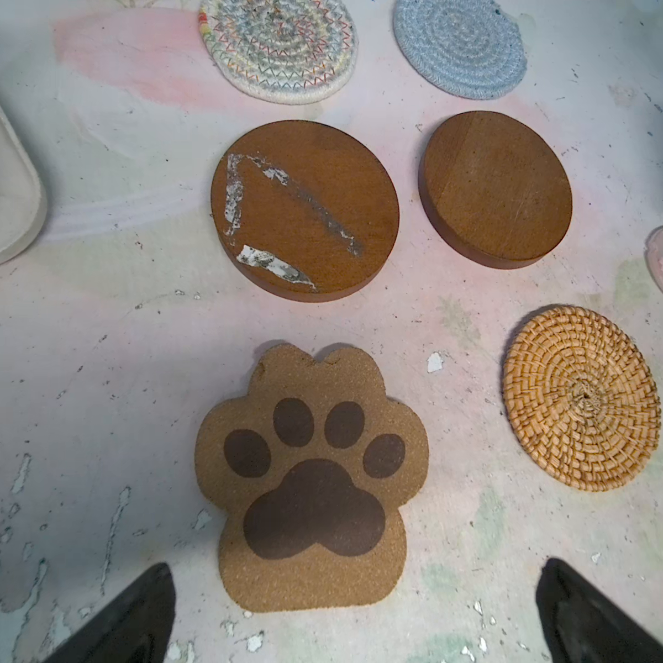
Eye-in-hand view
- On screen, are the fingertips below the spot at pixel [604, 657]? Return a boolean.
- False.
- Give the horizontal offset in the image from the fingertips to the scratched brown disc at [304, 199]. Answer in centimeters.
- Left 2.8cm.
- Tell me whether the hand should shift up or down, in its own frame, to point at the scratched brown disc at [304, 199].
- Up.
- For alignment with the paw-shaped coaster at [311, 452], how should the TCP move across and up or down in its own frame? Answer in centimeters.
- Left 2.1cm / down 3.7cm.
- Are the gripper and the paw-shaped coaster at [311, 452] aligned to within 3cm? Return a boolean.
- False
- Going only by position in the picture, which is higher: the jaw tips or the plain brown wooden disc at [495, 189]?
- The plain brown wooden disc at [495, 189].
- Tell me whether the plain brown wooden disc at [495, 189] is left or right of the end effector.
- Right.
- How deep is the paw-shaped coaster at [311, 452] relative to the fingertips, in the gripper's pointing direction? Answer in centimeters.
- 8.8cm.
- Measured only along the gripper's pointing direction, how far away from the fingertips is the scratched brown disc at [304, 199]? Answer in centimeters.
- 17.2cm.
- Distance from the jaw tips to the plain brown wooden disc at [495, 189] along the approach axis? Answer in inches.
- 8.1in.
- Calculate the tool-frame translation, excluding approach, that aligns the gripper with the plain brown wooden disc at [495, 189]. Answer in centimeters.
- Right 9.7cm / up 7.1cm.
